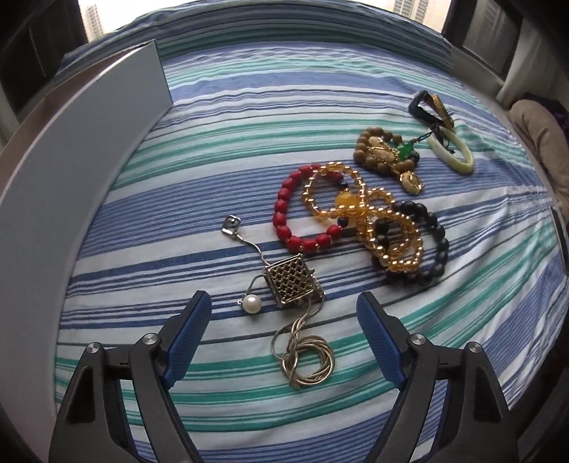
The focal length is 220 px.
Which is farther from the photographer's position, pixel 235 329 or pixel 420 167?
pixel 420 167

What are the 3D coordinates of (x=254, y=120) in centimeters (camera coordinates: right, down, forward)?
(-2.9, -12.0, 20.4)

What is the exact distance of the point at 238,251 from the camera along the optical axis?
0.472ft

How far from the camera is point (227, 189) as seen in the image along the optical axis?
16.5cm

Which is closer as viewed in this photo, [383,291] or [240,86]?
[383,291]

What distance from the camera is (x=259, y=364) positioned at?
11.3 cm

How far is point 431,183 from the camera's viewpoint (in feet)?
0.585

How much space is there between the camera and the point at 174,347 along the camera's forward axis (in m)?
0.068

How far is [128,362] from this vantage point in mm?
55

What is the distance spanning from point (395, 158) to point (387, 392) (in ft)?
0.633

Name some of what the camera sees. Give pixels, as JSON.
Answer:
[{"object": "chain", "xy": [306, 360]}]

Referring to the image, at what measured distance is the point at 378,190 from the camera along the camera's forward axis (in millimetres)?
164

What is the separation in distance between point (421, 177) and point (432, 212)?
0.040 m

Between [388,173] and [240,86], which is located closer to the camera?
[388,173]

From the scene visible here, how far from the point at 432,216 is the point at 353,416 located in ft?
0.532

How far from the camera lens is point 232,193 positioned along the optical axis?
16.3cm

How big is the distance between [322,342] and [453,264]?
0.418ft

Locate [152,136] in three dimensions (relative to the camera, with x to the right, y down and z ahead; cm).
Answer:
(-14.4, -11.0, 19.5)
